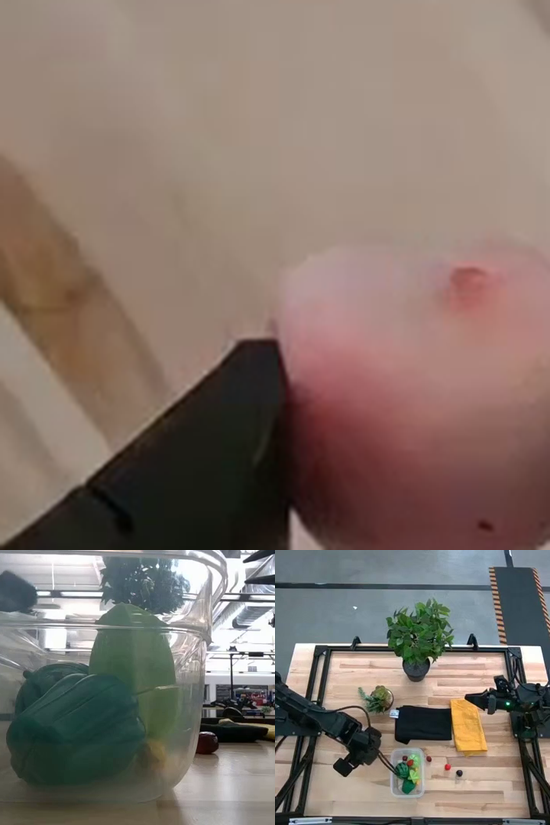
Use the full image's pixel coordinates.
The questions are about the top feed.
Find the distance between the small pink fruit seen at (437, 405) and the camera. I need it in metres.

0.096 m

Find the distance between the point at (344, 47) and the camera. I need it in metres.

0.210 m

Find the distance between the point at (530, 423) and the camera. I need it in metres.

0.095 m

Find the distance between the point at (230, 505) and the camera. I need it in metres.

0.073 m

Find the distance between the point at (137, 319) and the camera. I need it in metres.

0.209 m

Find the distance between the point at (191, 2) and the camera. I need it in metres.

0.202 m

